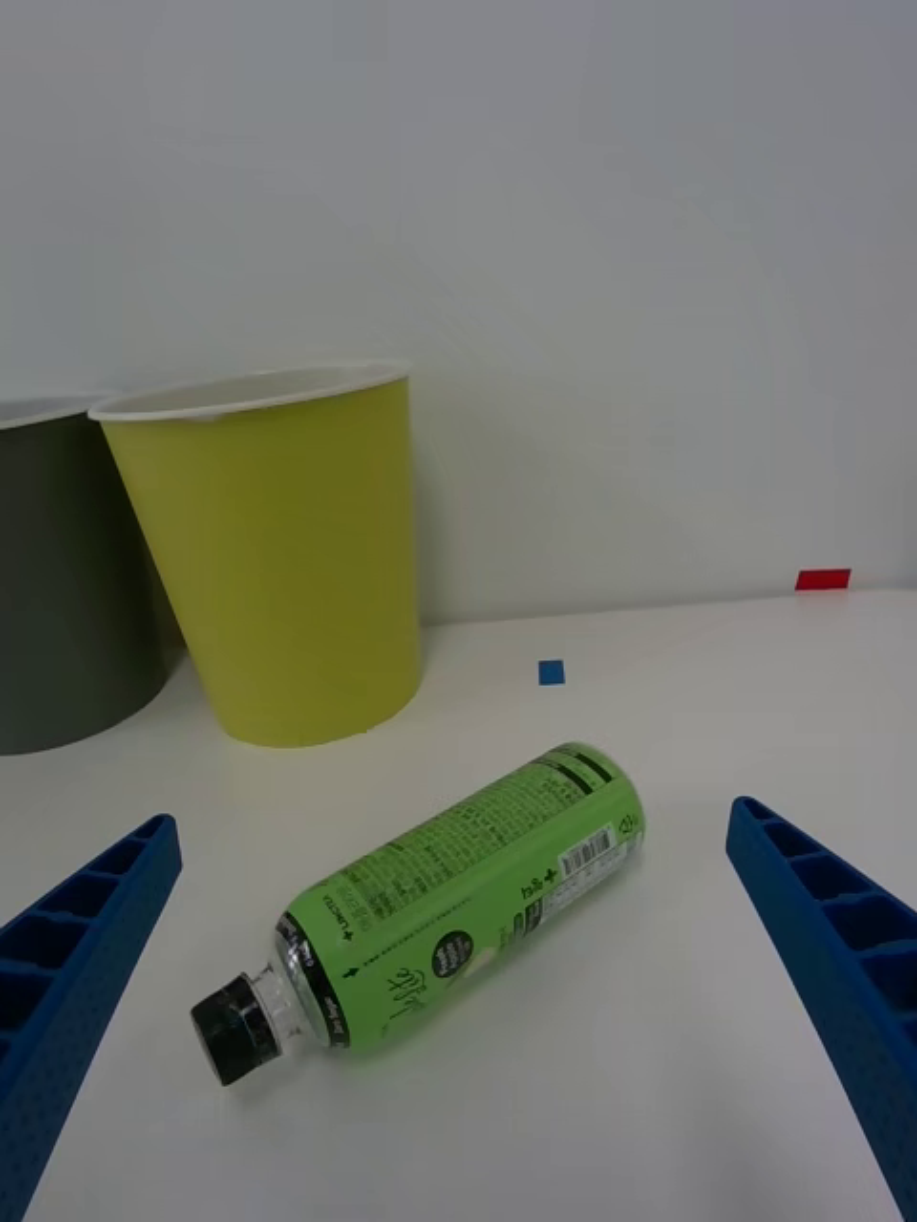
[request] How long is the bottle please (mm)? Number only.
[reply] 207
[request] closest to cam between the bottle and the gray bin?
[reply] bottle
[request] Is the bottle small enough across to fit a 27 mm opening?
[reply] no
